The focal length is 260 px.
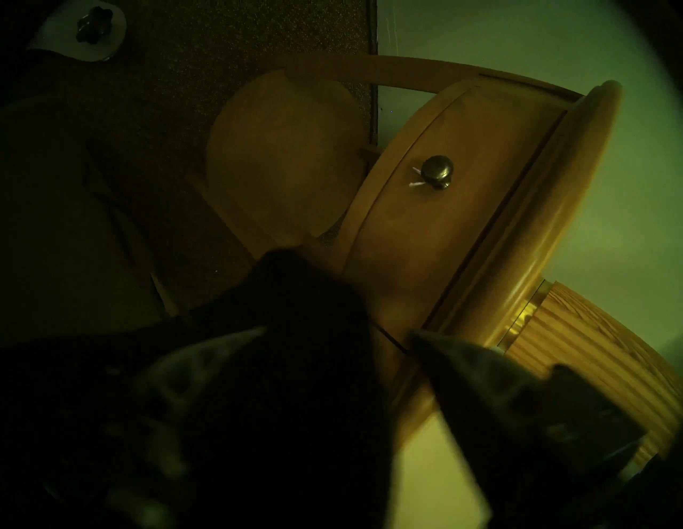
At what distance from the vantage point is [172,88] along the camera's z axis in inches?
17.13

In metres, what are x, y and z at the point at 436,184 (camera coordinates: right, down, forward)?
(0.058, -0.046, 0.151)

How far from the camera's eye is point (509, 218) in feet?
0.402

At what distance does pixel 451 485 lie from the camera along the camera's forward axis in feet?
2.517

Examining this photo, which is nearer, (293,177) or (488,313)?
(488,313)

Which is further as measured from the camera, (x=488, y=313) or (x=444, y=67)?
(x=444, y=67)

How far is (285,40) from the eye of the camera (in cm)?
51.5

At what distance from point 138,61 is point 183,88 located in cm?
10.3

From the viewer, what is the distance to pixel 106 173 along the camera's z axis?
43.3 cm

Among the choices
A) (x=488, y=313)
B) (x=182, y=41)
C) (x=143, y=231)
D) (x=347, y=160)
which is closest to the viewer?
(x=488, y=313)

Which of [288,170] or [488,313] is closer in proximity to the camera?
[488,313]

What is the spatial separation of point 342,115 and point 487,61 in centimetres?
34.0

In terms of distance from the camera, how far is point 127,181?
1.533 ft

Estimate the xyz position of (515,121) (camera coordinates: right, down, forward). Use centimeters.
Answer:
(11.5, -9.3, 15.1)

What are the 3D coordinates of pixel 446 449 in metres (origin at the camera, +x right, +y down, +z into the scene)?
(0.393, 0.689, 0.864)

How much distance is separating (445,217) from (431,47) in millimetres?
652

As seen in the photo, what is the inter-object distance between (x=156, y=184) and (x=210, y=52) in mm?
293

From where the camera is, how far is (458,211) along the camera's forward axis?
0.149 metres

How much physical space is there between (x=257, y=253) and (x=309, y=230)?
38.9cm

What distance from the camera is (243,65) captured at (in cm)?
49.5

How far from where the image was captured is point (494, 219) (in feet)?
0.444

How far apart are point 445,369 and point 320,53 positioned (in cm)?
47.6

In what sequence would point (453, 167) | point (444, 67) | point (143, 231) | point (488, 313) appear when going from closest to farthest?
point (488, 313)
point (453, 167)
point (444, 67)
point (143, 231)
